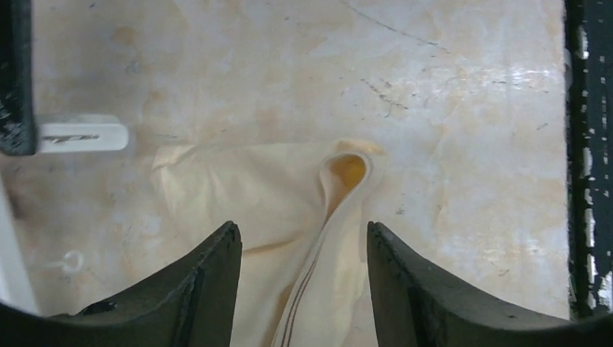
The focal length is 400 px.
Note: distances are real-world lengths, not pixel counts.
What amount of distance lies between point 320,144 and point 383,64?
6.0 cm

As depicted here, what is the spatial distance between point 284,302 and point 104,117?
13.9 centimetres

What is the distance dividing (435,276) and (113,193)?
0.240 metres

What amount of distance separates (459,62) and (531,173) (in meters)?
0.072

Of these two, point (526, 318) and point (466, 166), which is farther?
point (466, 166)

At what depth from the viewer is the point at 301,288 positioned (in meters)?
0.221

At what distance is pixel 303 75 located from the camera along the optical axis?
24.8cm

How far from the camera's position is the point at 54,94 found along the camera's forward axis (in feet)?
0.956

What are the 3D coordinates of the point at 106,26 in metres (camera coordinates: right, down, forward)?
(-0.144, -0.105, 0.287)

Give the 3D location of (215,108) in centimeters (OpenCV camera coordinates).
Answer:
(-5.9, -4.2, 26.0)

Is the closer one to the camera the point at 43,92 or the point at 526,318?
the point at 526,318

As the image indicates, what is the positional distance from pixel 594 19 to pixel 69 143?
27.8cm

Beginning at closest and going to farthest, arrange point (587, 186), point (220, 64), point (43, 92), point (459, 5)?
point (587, 186), point (459, 5), point (220, 64), point (43, 92)

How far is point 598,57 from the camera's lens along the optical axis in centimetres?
21.1

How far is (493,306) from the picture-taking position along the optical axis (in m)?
0.075

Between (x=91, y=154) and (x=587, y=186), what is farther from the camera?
(x=91, y=154)

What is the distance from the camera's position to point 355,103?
0.239 metres

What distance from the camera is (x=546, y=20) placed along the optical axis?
0.722ft

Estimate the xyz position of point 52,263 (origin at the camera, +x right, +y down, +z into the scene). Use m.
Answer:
(-0.179, 0.063, 0.277)

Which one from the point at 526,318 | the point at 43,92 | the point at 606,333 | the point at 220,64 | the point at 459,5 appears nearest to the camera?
the point at 606,333

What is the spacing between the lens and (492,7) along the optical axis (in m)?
0.227

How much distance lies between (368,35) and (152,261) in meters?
0.197

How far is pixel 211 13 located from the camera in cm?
26.8
